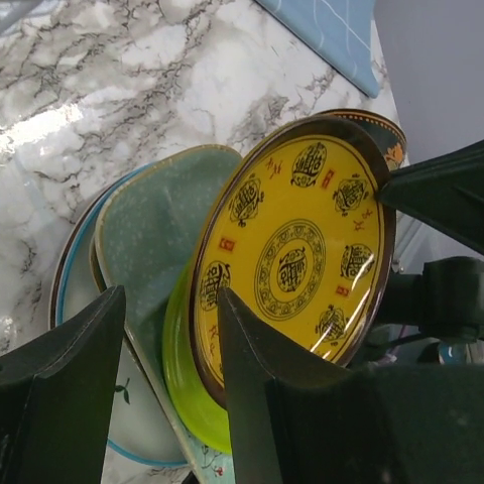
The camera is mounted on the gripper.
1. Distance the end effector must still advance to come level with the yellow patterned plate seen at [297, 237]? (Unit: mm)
53 mm.
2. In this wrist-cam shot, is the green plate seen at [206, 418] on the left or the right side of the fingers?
Right.
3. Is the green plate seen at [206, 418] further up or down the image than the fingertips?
Down.
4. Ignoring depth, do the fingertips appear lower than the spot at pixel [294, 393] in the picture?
No.
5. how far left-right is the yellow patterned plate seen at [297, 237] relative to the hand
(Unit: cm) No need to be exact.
Right: 6 cm.
